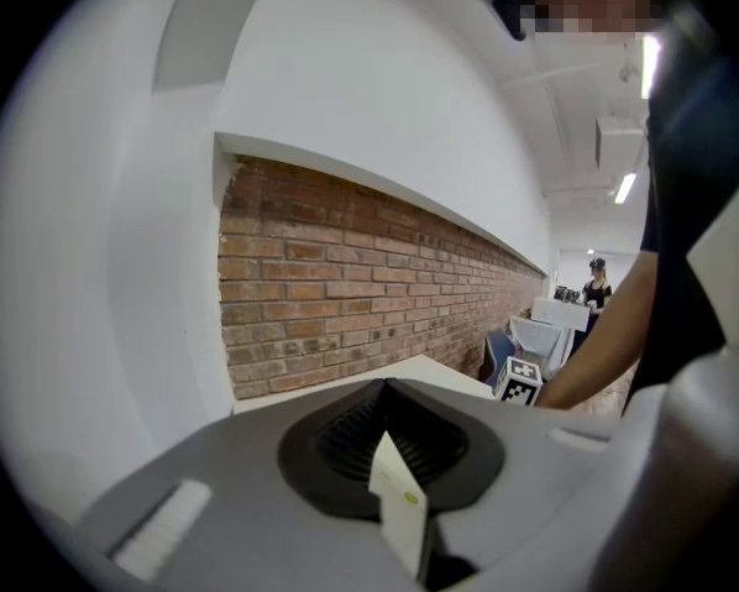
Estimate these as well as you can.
Distance of pixel (524, 163) from the lens?
=> I'd estimate 1380 millimeters.
From the camera, how far is pixel (382, 459)?
=> Pixel (382, 459) sits about 341 millimeters away.
Does pixel (402, 443) lie beyond 200 millimeters of the camera? Reply YES or NO.
=> NO
